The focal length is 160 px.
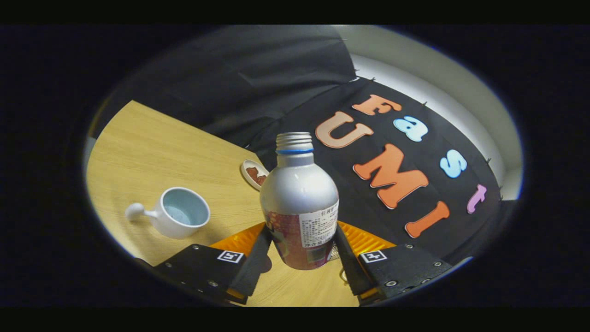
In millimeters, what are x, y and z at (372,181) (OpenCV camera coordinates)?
(290, 20, 680)

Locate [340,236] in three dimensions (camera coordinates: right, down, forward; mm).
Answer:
(27, 60, 116)

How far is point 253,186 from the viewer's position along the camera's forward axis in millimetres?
521

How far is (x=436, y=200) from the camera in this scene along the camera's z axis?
21.41 inches

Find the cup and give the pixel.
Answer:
[179, 213]

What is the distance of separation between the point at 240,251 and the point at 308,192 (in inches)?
2.71

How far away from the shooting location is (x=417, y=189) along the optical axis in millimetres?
593

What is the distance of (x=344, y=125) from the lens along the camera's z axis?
2.868 ft

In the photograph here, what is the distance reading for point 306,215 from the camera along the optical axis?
0.100 metres

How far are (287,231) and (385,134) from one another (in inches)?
33.71

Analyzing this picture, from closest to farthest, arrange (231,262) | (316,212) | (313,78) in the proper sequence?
(231,262) < (316,212) < (313,78)

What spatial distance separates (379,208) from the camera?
63.4 cm

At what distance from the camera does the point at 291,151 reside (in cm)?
10.0

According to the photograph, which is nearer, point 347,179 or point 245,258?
point 245,258

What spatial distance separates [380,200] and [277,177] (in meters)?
0.645

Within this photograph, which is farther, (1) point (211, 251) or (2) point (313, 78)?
(2) point (313, 78)

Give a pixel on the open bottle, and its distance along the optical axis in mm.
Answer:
[299, 203], 98 mm

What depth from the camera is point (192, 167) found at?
1.080 feet

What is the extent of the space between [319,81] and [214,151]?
1.051 m
